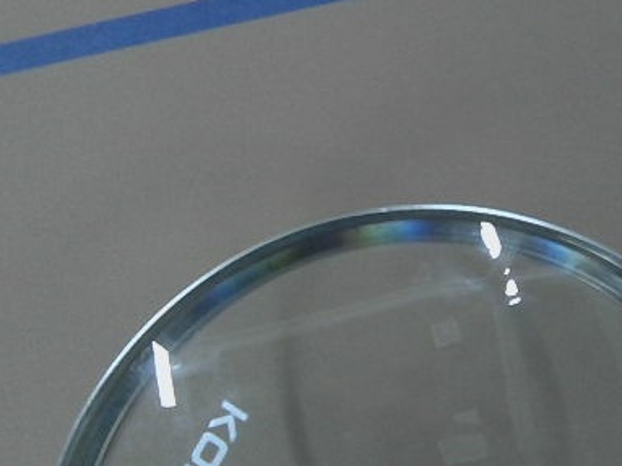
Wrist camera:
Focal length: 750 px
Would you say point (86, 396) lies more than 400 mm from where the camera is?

no

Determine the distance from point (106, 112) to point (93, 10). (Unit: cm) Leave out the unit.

3.3

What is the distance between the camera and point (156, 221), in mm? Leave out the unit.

243

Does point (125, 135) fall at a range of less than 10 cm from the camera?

no

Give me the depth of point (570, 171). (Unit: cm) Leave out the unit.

22.9

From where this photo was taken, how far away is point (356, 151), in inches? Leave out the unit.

9.3

